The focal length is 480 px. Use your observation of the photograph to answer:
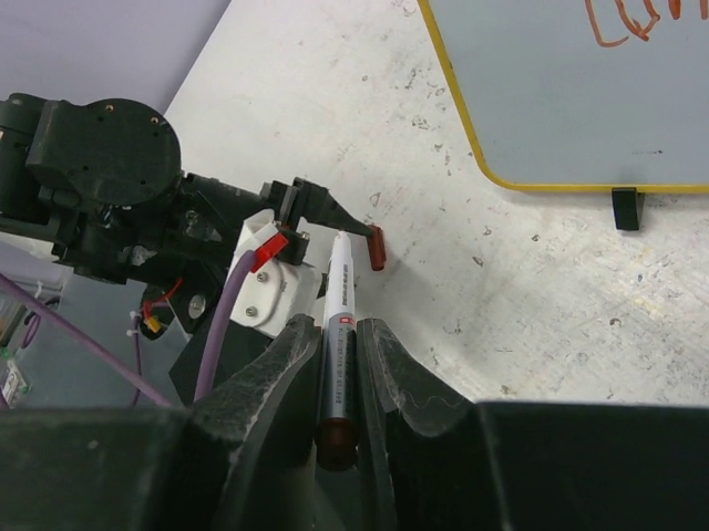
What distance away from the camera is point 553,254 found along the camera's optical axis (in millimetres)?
331

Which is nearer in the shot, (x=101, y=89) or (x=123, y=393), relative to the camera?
(x=123, y=393)

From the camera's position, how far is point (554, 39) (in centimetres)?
24.6

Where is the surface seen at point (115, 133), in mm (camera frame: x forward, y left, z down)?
(244, 123, -68)

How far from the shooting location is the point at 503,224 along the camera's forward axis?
0.36 m

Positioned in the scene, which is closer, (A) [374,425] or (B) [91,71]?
(A) [374,425]

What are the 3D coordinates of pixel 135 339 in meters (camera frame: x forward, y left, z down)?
(0.618, 0.284, 0.096)

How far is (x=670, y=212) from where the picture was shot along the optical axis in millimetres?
295

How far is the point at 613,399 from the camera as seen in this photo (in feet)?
0.94

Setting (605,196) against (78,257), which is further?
(78,257)

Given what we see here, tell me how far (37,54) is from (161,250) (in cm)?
52.0

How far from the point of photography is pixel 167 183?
0.798 feet

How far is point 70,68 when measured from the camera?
671 mm

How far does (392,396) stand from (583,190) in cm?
28.2

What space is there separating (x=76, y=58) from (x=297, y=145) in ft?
1.28

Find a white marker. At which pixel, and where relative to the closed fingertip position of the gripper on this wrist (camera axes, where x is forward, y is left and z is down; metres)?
[337,277], offset (0.022, 0.001, -0.014)

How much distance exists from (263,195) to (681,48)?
0.25m

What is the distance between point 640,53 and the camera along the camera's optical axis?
23.1 centimetres
